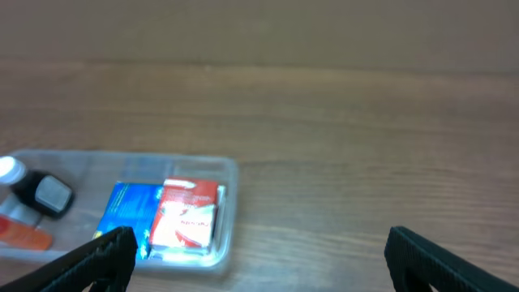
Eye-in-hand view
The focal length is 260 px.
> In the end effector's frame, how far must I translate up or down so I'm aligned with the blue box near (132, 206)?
down: 162 millimetres
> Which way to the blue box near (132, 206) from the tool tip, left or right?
left
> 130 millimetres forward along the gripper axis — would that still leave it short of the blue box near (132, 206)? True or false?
true
